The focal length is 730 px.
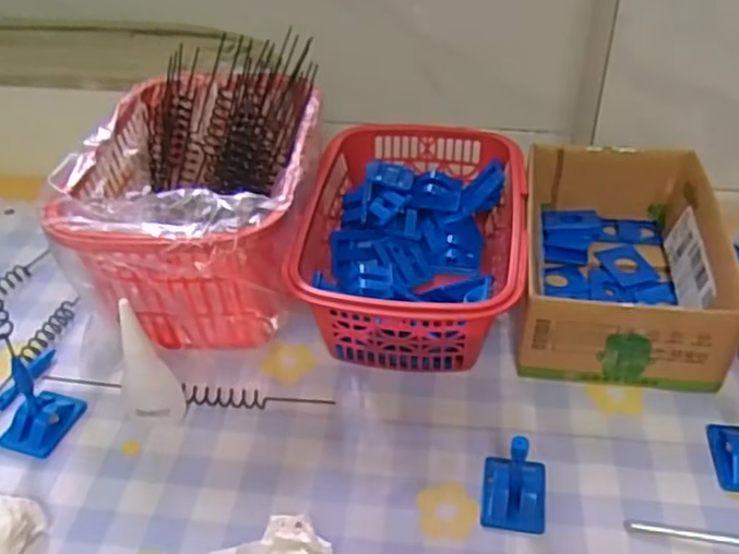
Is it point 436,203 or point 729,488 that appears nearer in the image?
point 729,488

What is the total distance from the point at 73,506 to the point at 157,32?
1.448ft

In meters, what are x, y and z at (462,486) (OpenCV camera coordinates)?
(0.052, 0.119, 0.411)

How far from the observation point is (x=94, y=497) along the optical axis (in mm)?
413

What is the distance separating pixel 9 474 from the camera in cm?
42.4

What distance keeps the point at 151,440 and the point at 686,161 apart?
0.426 meters

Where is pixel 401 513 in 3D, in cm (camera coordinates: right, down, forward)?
(1.7, 13.0, 40.1)

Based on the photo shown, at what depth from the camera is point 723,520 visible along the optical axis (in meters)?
0.391

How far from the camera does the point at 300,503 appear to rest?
40.7cm

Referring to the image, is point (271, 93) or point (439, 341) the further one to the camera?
point (271, 93)

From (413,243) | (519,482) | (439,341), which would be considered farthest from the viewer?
(413,243)

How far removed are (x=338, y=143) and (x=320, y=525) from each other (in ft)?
0.962

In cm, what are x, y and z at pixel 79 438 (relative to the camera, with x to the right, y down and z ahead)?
(-17.9, 10.0, 44.7)

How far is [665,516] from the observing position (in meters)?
0.395

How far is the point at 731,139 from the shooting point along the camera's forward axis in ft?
1.890

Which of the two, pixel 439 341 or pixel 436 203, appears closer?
pixel 439 341

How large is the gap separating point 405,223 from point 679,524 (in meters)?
0.275

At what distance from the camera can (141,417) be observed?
0.442 meters

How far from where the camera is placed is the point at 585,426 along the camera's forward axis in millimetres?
441

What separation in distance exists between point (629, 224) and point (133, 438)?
0.400 meters

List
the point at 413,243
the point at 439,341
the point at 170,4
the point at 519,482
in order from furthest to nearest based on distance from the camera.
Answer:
1. the point at 170,4
2. the point at 413,243
3. the point at 439,341
4. the point at 519,482

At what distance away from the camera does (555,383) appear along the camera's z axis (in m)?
0.469

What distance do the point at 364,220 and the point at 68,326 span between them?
22.5 cm
